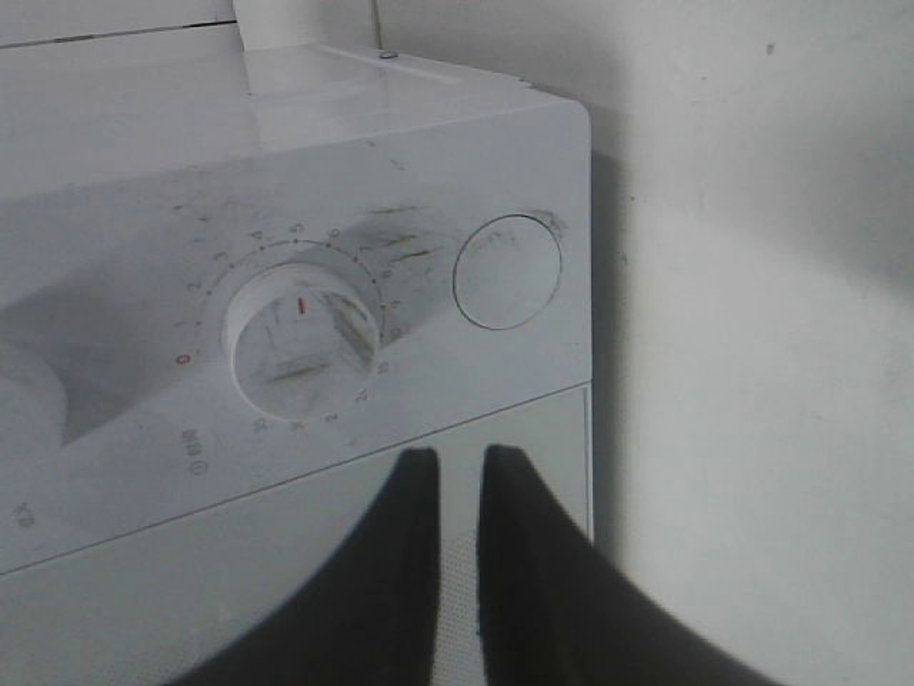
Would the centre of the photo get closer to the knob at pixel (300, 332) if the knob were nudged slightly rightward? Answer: Yes
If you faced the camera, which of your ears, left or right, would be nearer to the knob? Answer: Right
